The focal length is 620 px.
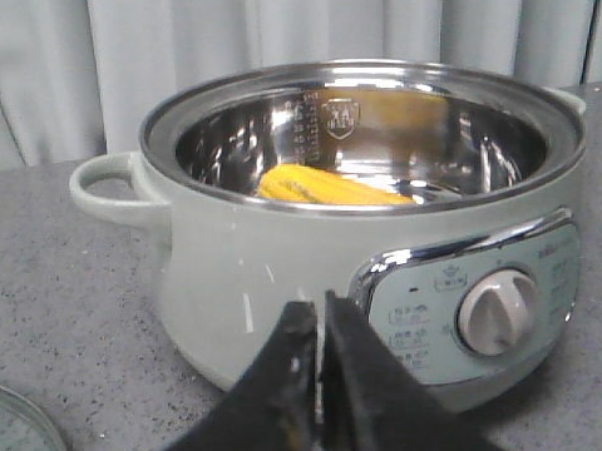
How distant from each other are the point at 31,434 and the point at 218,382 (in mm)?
107

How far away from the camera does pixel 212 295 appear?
0.287m

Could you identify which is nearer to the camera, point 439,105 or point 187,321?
point 187,321

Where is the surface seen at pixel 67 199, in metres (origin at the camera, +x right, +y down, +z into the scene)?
(-0.217, -0.024, 0.582)

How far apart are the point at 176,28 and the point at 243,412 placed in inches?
23.70

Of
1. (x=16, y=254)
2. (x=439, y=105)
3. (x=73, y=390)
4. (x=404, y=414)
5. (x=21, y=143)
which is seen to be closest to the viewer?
(x=404, y=414)

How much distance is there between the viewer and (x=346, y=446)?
0.083m

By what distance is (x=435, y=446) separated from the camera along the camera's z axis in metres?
0.068

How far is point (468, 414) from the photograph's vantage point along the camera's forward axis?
0.335m

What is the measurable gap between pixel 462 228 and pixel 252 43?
0.495 metres

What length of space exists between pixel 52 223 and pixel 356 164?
0.276 metres

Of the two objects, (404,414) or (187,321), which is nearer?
(404,414)

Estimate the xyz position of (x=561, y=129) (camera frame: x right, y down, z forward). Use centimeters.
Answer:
(14.0, -5.2, 32.9)

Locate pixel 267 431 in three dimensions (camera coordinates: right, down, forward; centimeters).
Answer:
(-0.4, 2.2, 6.9)

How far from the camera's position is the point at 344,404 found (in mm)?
86

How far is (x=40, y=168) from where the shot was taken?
0.649 meters

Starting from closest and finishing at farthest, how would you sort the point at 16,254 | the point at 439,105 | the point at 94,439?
the point at 94,439 → the point at 439,105 → the point at 16,254

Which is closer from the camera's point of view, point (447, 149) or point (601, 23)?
point (447, 149)

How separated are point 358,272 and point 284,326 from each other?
15.6 centimetres

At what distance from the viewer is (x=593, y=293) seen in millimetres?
428

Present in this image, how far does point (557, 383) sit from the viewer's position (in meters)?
0.354

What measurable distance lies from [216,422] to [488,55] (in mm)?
782

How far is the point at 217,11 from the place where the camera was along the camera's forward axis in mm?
642
